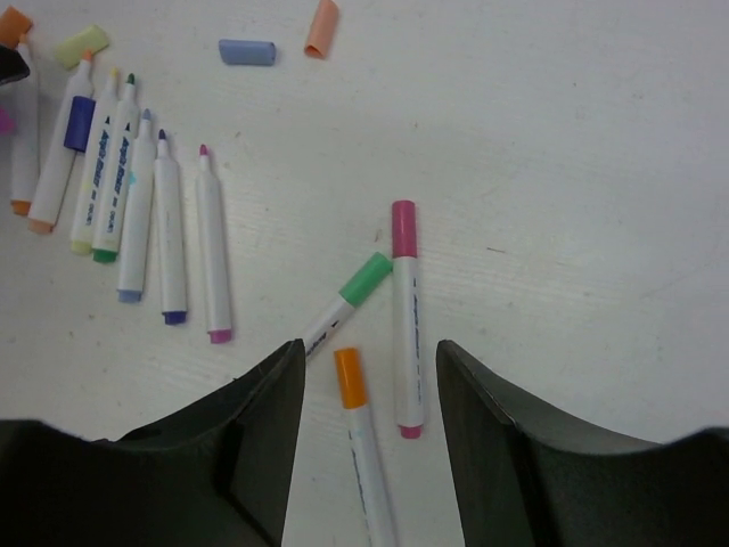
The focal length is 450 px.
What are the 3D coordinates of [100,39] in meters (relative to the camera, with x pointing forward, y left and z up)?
(0.265, 0.163, 0.144)

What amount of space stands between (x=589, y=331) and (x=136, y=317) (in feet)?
0.814

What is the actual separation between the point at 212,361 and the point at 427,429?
0.122 metres

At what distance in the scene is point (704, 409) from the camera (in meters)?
0.224

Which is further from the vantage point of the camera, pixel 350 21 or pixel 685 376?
pixel 350 21

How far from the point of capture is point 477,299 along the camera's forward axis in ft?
0.783

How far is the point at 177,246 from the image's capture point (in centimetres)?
24.9

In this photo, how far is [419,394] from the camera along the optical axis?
23.4 centimetres

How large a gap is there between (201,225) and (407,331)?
0.130 metres

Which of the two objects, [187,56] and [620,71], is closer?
[620,71]

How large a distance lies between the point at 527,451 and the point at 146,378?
0.784ft

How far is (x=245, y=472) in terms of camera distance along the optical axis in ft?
0.263

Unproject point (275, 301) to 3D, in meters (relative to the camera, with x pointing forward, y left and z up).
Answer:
(0.247, 0.054, -0.011)

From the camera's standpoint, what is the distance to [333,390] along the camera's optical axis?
24.0 cm

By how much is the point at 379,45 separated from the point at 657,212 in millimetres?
179

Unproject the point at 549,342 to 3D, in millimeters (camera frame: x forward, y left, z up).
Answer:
(234, -92, -32)

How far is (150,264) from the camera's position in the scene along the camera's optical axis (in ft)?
0.834

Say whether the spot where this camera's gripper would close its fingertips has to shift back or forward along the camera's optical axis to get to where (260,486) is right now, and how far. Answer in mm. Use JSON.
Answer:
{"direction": "back", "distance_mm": 59}

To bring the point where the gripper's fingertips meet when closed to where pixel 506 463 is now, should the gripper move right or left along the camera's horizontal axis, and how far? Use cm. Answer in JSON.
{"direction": "right", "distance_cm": 2.4}

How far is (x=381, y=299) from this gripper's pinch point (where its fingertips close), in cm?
9.4

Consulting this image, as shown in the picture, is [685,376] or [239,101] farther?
[239,101]

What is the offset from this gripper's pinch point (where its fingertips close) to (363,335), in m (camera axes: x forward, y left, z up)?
(0.092, 0.004, -0.012)

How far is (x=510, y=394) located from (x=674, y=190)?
20.4 centimetres

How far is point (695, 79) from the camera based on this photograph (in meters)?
0.240

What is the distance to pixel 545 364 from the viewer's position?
0.233 metres
